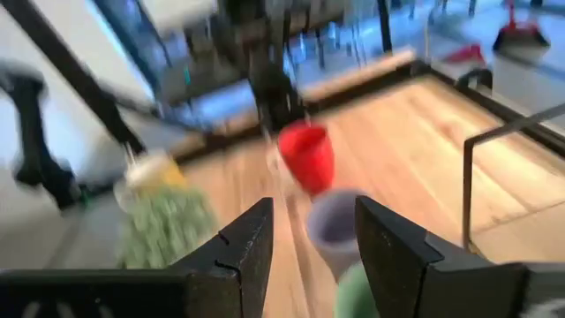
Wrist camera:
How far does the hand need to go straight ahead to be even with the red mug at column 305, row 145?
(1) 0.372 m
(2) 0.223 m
1
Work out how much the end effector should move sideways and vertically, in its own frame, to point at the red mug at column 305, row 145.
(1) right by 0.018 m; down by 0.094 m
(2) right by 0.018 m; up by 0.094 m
1
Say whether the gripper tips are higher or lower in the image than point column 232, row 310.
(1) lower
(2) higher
2
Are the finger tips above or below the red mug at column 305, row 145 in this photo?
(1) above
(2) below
2
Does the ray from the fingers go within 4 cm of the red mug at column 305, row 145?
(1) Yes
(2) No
2
